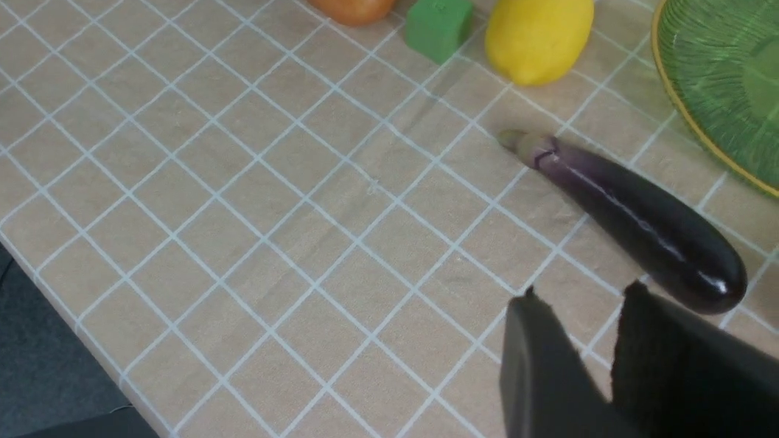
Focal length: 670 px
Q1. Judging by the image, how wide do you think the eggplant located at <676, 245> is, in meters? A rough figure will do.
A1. ~0.04 meters

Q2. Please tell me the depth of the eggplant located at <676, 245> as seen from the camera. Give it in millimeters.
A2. ~382 millimeters

